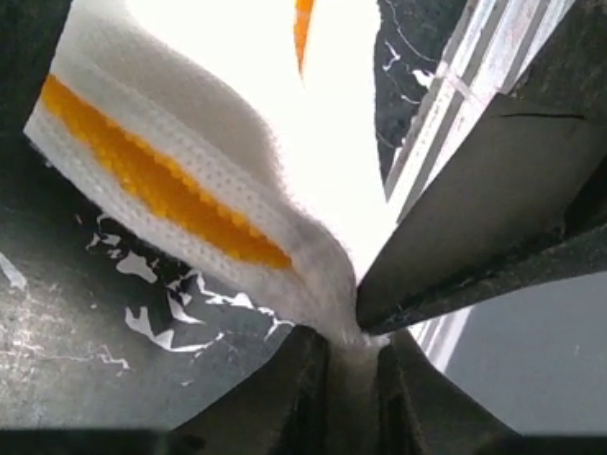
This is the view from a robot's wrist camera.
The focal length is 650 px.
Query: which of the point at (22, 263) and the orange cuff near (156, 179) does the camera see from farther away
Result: The point at (22, 263)
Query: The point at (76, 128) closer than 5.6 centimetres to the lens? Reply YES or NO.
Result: NO
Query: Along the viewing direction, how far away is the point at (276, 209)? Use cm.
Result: 13 centimetres
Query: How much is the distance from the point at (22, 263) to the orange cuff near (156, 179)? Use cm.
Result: 8 centimetres
